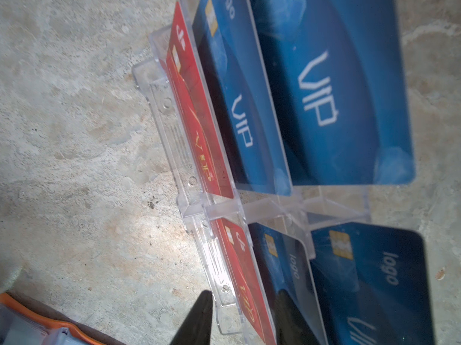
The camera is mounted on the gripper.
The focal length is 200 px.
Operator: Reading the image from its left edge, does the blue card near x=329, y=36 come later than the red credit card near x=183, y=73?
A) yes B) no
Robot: A)
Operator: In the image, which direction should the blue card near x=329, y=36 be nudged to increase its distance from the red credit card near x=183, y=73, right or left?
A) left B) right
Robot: B)
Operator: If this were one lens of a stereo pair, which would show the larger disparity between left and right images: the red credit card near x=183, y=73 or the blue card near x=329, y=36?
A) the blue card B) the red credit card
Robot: A)
